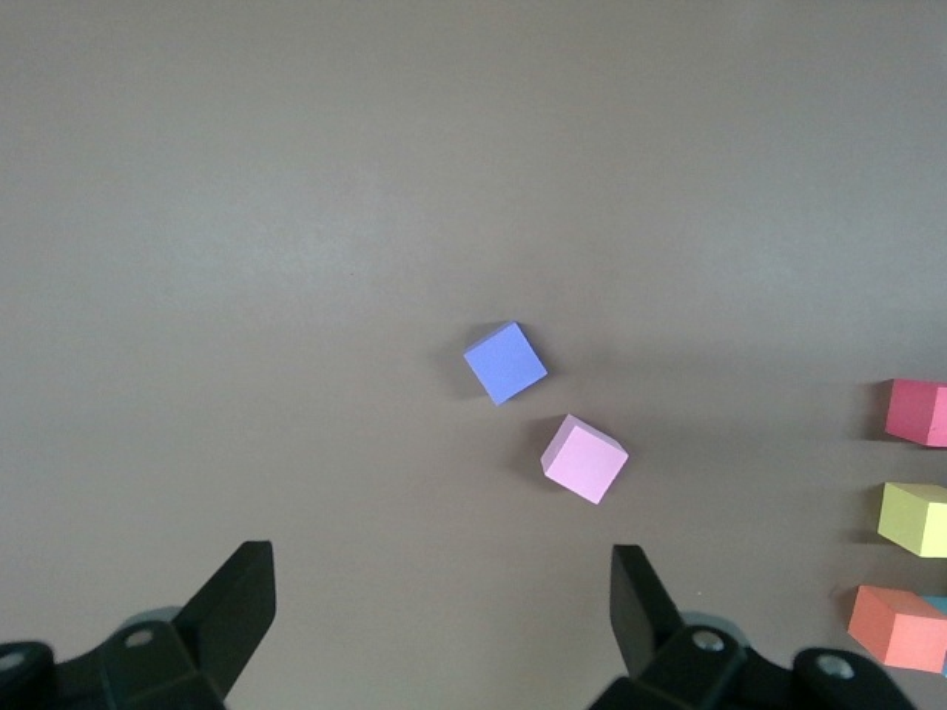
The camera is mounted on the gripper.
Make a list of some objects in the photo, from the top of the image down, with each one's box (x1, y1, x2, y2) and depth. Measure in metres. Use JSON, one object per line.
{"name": "blue cube", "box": [465, 321, 547, 405], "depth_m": 0.561}
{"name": "pink cube", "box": [542, 414, 629, 504], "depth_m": 0.576}
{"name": "yellow cube", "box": [877, 482, 947, 558], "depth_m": 0.602}
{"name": "orange cube", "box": [848, 586, 947, 674], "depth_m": 0.604}

